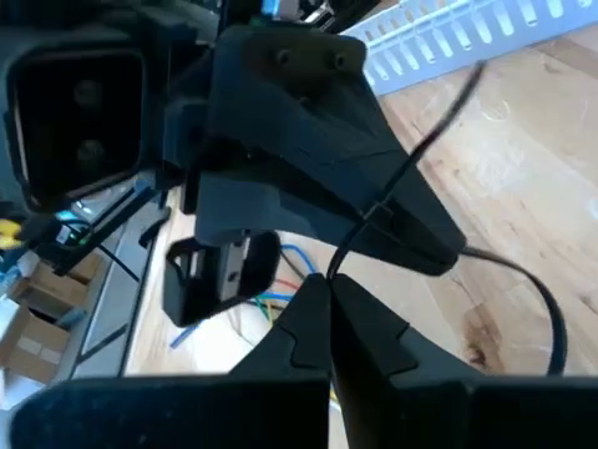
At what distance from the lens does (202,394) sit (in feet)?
0.113

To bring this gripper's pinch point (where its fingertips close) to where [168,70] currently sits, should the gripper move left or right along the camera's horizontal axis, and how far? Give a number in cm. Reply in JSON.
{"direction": "left", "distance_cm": 5.0}

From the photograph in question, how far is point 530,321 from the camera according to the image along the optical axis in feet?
0.542

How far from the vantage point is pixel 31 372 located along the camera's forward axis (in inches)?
93.78

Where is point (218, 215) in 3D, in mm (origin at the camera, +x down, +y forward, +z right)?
(-3, 138, -27)

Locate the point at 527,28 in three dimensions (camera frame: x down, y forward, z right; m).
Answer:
(-0.127, 0.258, 0.148)

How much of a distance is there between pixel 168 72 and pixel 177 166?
0.102ft

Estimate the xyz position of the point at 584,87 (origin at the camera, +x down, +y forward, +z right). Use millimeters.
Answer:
(-74, 217, 155)

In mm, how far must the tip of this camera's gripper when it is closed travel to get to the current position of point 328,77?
66

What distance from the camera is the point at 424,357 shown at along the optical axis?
0.206ft

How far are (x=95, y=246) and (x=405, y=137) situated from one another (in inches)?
22.48

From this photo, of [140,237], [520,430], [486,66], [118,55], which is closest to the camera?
[520,430]

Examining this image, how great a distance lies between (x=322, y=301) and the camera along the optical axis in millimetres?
83

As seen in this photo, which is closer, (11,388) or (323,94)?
(323,94)

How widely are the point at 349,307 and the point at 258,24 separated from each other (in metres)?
0.083

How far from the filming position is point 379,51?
31.9 cm

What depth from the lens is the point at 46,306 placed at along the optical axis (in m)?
2.830

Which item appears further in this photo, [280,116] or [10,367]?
[10,367]

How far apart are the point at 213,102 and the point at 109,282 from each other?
3024 mm

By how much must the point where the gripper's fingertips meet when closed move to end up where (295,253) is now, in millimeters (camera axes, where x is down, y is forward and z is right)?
(3, 186, -12)

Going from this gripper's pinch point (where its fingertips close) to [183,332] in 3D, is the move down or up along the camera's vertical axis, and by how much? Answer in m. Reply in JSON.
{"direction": "down", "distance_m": 0.070}

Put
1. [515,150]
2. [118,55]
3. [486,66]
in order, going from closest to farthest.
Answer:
[118,55]
[515,150]
[486,66]

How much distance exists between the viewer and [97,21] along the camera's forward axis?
0.114 meters

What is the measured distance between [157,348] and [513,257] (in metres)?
0.284

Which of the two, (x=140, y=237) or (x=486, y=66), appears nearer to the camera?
(x=486, y=66)

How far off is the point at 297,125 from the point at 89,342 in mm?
2719

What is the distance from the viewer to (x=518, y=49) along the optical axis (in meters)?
0.271
